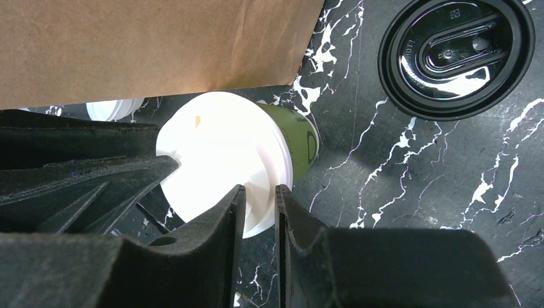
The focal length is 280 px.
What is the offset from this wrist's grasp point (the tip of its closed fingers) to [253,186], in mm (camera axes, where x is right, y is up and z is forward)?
(-3, 1, 6)

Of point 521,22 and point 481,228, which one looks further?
point 481,228

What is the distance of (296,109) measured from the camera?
10.28 inches

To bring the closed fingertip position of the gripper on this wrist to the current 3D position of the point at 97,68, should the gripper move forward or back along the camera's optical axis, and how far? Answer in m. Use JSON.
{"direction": "back", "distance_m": 0.045}

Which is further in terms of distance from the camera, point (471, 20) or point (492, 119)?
point (492, 119)

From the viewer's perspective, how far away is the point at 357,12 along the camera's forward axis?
0.223 metres

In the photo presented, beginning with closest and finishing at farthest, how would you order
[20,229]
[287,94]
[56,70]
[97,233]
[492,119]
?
[56,70] → [20,229] → [97,233] → [492,119] → [287,94]

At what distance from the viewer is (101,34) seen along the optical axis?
0.321 feet

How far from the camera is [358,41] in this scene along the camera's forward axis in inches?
8.90

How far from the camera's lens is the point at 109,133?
154 mm

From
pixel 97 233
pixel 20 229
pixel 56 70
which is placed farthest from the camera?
pixel 97 233

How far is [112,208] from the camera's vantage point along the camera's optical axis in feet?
0.503

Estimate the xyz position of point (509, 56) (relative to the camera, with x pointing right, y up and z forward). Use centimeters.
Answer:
(13.7, 5.8, 15.9)

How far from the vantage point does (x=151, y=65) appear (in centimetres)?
12.4

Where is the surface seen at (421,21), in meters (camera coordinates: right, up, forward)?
(0.098, 0.089, 0.180)

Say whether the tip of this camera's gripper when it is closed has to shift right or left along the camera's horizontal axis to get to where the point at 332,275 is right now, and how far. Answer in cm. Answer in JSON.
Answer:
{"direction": "right", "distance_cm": 1.6}

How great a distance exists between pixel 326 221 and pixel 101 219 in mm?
188

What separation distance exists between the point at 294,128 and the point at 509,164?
156 mm

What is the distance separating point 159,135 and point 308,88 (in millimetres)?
141

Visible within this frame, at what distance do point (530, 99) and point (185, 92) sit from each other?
22.3 centimetres

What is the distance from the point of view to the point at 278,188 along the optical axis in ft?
0.452

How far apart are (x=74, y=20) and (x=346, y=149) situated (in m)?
0.207

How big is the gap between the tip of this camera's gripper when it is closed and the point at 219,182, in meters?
0.026

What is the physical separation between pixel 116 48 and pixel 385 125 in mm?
197

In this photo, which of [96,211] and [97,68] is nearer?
[97,68]

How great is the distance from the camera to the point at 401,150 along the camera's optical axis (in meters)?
0.226

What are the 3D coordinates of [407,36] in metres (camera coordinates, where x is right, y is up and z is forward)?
(0.090, 0.081, 0.185)
